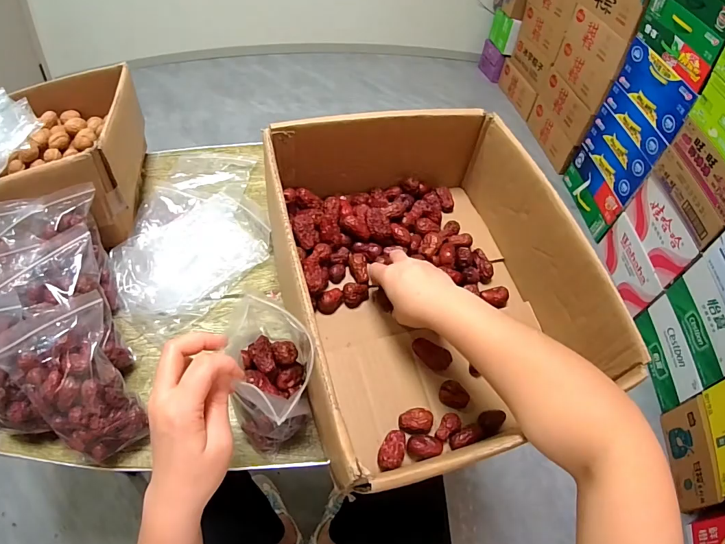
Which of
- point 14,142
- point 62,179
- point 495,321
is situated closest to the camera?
point 495,321

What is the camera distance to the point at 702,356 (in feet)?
3.559

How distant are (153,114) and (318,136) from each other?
189.5cm

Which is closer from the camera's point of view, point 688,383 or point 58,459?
point 58,459

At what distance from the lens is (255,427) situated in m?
0.416

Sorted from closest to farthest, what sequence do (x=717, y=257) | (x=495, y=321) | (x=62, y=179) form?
(x=495, y=321), (x=62, y=179), (x=717, y=257)

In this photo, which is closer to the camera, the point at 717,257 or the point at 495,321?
the point at 495,321

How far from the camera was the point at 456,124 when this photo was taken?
582mm

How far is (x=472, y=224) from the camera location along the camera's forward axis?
650mm

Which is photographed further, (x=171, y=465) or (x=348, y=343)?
(x=348, y=343)

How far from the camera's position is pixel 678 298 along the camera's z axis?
1.231m

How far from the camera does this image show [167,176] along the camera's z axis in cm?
64.6

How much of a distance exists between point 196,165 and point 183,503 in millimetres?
567

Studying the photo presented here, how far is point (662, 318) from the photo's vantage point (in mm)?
1290

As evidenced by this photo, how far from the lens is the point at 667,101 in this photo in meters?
1.216

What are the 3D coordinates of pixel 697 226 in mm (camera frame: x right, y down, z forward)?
(1170, -171, 1119)

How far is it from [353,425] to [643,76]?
1.739m

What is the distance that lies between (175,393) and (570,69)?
2169 millimetres

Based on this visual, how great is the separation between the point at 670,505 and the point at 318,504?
0.994 meters

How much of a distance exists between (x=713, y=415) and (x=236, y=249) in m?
1.537

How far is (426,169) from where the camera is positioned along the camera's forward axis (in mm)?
643

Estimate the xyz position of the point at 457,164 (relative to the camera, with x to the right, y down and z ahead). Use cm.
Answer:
(15.3, -17.2, 64.8)

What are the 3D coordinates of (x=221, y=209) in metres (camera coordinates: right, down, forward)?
(-0.212, -0.096, 0.610)
